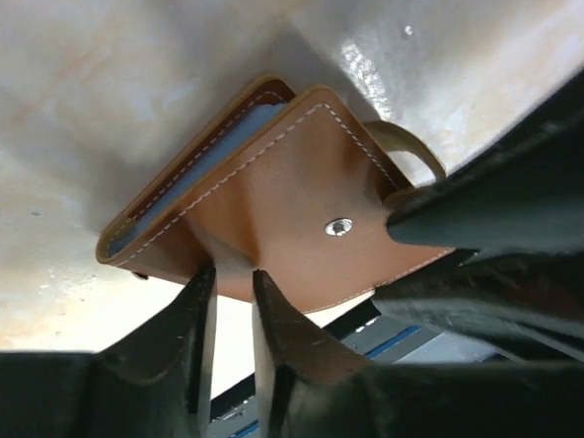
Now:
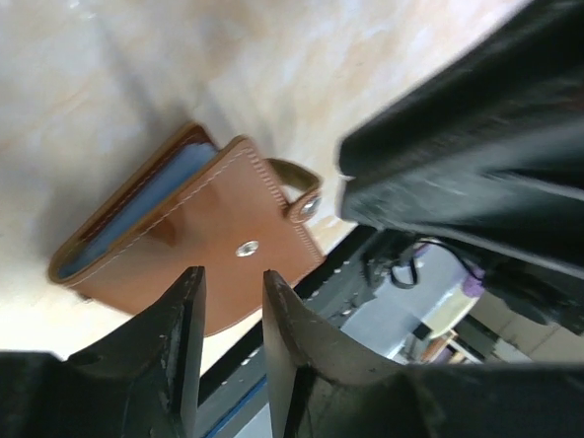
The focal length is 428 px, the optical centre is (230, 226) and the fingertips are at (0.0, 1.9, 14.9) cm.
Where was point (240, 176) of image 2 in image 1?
[316, 140]
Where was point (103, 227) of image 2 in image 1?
[154, 204]
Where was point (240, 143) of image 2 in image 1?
[311, 96]
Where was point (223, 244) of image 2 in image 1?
[305, 220]
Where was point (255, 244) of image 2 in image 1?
[347, 222]
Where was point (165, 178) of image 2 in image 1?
[223, 148]
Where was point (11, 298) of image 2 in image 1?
[68, 272]
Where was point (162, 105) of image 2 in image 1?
[225, 52]
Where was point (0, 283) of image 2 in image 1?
[53, 259]
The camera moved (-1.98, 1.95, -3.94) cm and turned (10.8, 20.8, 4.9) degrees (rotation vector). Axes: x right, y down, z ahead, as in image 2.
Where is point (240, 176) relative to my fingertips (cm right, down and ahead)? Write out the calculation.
Match in image 1: (316, 140)
Lens distortion: small
Without the rotation = (316, 140) rotated by (-10.8, -20.8, -4.9) degrees = (154, 223)
Parallax in x = 154 − 240 = -86 px
Pixels from centre = 154 − 230 = -76 px
Depth = (focal length × move right − pixels from centre × move ahead) / parallax = (428 × (-1.98) − (-76) × (-3.94)) / (-86) = (-847.44 − 299.44) / (-86) = -1146.88 / (-86) = 13.3 cm
Right of the camera = (x − centre x) × depth / focal length = (240 − 230) × 13.3 / 428 = 0.3 cm
Down from the camera = (y − centre y) × depth / focal length = (176 − 226) × 13.3 / 428 = -1.6 cm
Offset = (right, down, depth) − fingertips = (0.3, -1.6, 13.3) − (0.0, 1.9, 14.9) = (0.3, -3.5, -1.6) cm
Would closing now pinch that exact spot? no
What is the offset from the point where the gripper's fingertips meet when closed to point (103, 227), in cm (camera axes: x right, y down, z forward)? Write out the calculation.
Match in image 1: (154, 204)
Lens distortion: small
Without the rotation = (154, 204) rotated by (-10.8, -20.8, -4.9) degrees = (-26, 304)
Parallax in x = -26 − 103 = -129 px
Pixels from centre = -26 − 230 = -256 px
Depth = (focal length × move right − pixels from centre × move ahead) / parallax = (428 × (-1.98) − (-256) × (-3.94)) / (-129) = (-847.44 − 1008.64) / (-129) = -1856.08 / (-129) = 14.4 cm
Right of the camera = (x − centre x) × depth / focal length = (103 − 230) × 14.4 / 428 = -4.3 cm
Down from the camera = (y − centre y) × depth / focal length = (227 − 226) × 14.4 / 428 = 0.0 cm
Offset = (right, down, depth) − fingertips = (-4.3, 0.0, 14.4) − (0.0, 1.9, 14.9) = (-4.3, -1.9, -0.5) cm
Would closing now pinch that exact spot? maybe
